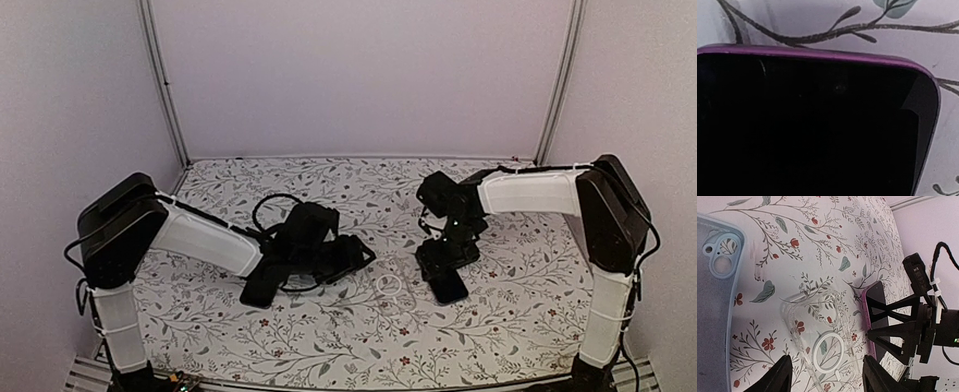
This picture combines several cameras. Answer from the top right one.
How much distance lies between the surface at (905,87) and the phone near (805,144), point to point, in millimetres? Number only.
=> 30
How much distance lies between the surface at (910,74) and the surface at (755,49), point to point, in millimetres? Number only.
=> 40
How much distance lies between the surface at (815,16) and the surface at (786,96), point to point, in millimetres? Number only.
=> 31
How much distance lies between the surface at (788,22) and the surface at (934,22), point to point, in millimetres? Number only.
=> 49
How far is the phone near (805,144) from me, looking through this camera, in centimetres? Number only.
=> 7.3
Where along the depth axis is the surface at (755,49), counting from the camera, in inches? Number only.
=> 2.7
